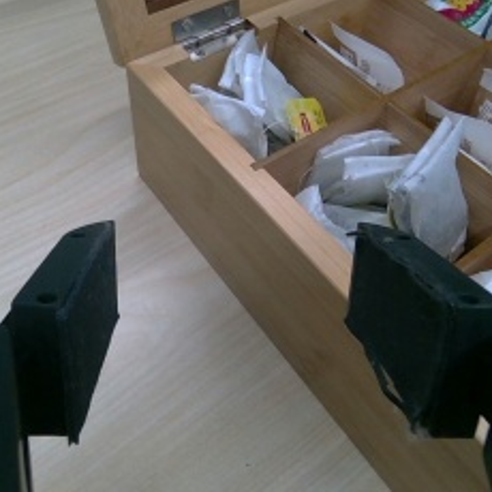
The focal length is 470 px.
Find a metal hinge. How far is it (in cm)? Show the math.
Location: (208, 31)
Edges: (203, 10), (218, 51)
Span in the image = sqrt((218 - 203)^2 + (51 - 10)^2) = 44 px
True span: about 2.0 cm
Depth = focal length * true span / span in the image = 470 * 2.0 / 44 = 21.4 cm
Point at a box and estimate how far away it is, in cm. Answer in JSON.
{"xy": [277, 257], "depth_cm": 16.9}
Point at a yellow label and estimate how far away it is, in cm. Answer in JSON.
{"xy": [304, 110], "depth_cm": 20.7}
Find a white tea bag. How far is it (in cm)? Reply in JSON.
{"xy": [238, 116], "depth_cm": 18.8}
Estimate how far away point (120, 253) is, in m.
0.238
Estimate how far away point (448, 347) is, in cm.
7.2
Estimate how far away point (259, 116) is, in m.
0.185
